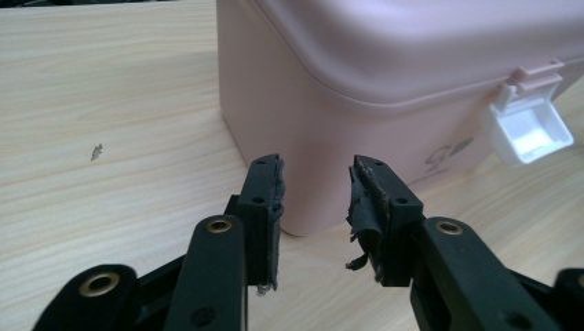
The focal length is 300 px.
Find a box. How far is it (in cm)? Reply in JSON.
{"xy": [415, 83], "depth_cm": 11.3}
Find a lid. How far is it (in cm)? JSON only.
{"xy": [394, 51], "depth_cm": 10.2}
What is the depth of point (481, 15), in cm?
11.3
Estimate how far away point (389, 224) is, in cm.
7.7
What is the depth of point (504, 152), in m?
0.14
